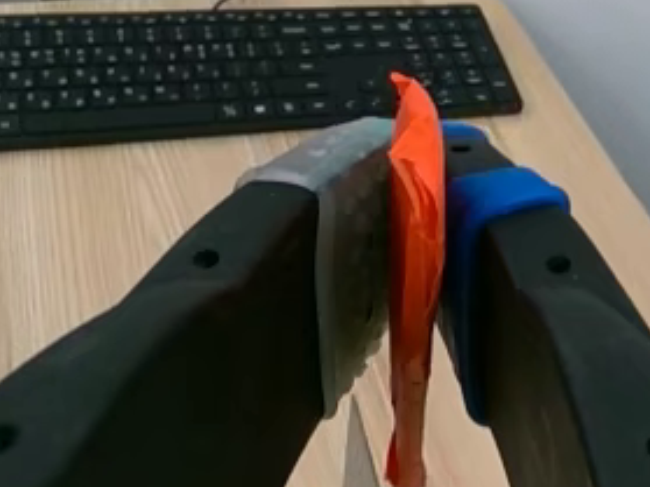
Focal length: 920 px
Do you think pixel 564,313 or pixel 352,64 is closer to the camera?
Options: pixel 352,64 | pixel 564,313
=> pixel 564,313
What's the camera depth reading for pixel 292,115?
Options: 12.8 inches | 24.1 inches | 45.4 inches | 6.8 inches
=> 24.1 inches
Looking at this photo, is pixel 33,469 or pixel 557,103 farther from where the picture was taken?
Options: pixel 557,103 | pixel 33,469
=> pixel 557,103
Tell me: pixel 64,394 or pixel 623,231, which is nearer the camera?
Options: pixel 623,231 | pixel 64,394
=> pixel 64,394
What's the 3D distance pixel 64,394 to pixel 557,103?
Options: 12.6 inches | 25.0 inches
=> 25.0 inches
